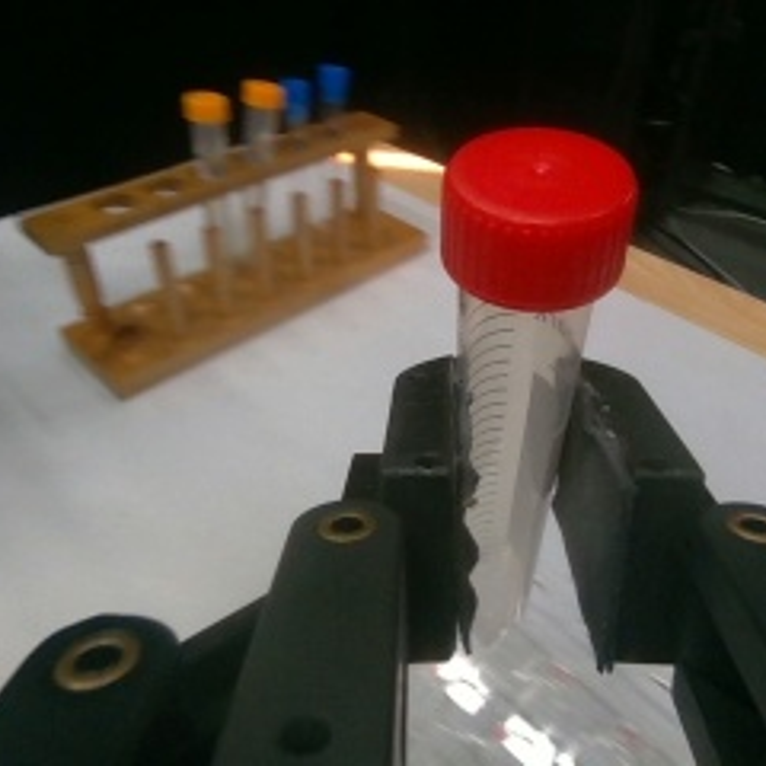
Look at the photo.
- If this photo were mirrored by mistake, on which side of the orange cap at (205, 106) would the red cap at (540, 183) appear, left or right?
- Left
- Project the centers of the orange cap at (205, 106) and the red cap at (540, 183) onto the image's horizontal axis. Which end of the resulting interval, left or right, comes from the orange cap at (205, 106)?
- Left
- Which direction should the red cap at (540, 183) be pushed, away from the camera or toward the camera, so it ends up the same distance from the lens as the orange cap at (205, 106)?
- Away from the camera
